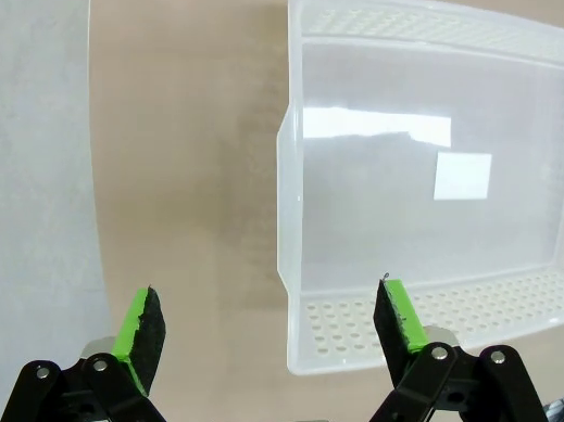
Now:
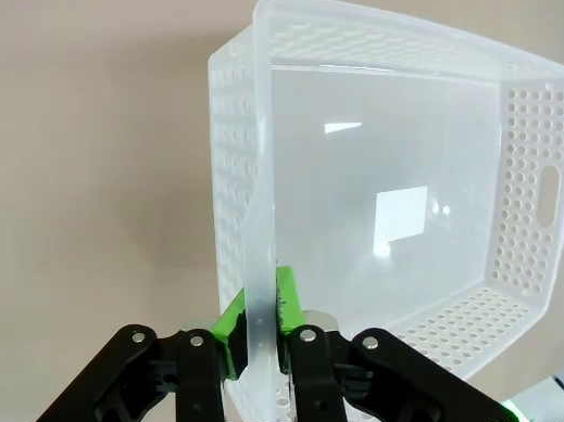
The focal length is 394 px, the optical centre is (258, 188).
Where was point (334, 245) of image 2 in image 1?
out of view
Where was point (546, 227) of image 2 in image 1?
out of view
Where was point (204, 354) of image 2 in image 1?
on the gripper
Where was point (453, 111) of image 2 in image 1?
out of view
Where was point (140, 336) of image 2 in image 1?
on the gripper
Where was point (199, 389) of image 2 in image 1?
on the gripper
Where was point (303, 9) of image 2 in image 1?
moved
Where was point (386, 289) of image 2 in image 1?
out of view
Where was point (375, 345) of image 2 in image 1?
on the gripper
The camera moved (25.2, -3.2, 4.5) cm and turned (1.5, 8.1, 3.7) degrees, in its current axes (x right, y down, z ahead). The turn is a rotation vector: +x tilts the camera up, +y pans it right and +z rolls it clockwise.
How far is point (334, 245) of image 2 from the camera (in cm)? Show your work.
In image 1: out of view, so can't triangulate
Depth ≈ 25.6 cm
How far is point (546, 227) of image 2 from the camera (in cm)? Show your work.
In image 1: out of view, so can't triangulate
Depth ≈ 26.6 cm
